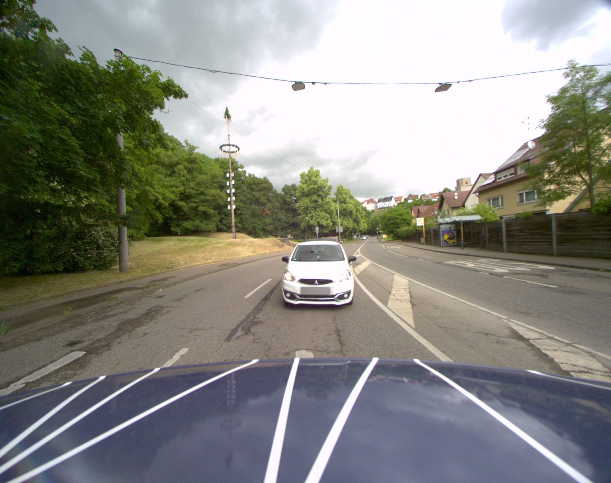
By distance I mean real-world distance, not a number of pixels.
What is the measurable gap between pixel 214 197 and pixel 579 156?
3743 cm

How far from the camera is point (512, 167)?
26324 millimetres

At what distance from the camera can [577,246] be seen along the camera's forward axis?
10.8 meters

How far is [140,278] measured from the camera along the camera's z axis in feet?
31.9

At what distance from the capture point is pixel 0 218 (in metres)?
5.90

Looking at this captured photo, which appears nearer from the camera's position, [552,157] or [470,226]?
[552,157]

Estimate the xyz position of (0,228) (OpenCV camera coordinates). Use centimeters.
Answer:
(-760, -31, 551)

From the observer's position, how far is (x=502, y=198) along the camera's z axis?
2826 centimetres

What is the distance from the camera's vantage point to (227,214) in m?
45.9

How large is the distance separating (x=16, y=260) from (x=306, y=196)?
42272 millimetres

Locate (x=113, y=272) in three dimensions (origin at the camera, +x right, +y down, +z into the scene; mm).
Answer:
(-8885, 1413, 10399)

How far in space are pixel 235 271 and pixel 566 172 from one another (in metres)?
16.4

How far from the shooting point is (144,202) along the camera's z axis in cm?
2184

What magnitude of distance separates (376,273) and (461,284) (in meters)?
3.26

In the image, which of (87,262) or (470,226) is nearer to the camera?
(87,262)

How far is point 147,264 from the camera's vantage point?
12.6 m

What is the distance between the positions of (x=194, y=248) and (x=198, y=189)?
1980cm

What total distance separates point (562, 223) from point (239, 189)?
46.1 metres

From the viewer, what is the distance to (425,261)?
1486cm

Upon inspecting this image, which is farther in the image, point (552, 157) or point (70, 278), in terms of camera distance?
point (552, 157)

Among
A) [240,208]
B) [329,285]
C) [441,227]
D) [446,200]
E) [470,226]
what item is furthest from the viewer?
[446,200]

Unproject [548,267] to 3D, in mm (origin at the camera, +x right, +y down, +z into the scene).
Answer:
(10052, 1084, 10042)

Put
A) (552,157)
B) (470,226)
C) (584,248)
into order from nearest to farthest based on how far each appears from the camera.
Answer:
(584,248), (552,157), (470,226)
